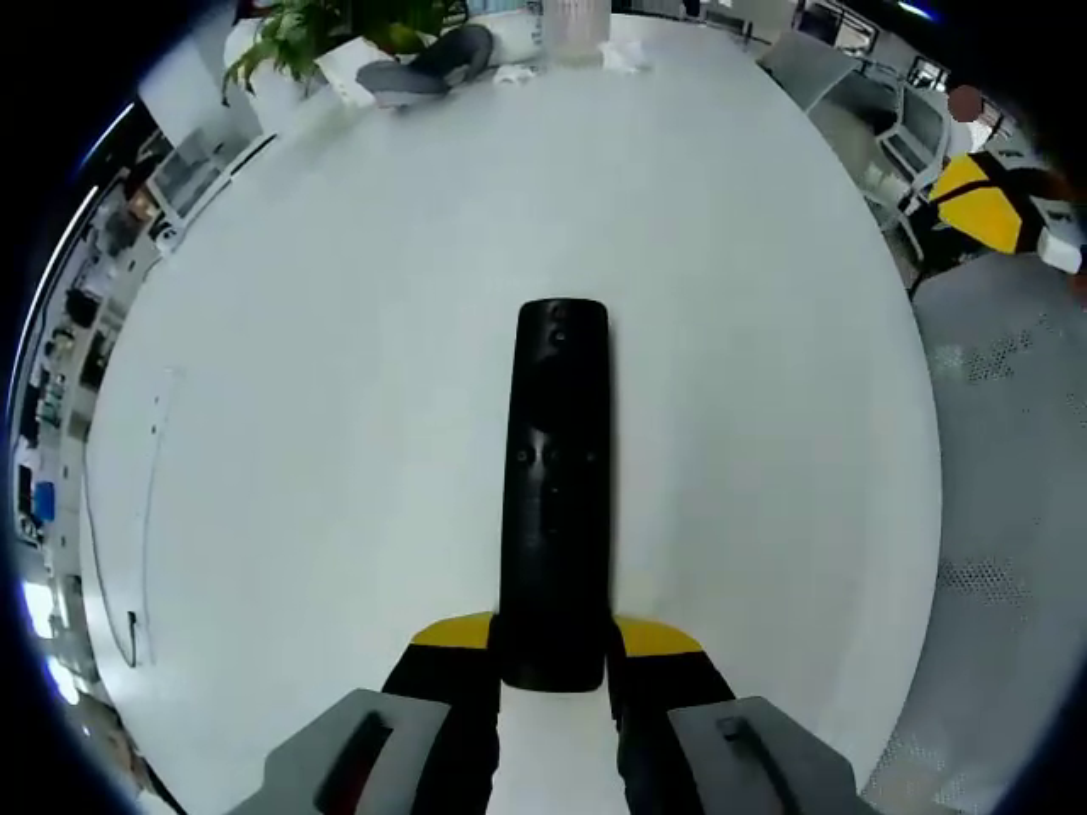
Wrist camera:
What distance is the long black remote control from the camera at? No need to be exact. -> About 0.10 m from the camera.
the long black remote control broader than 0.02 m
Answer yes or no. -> yes
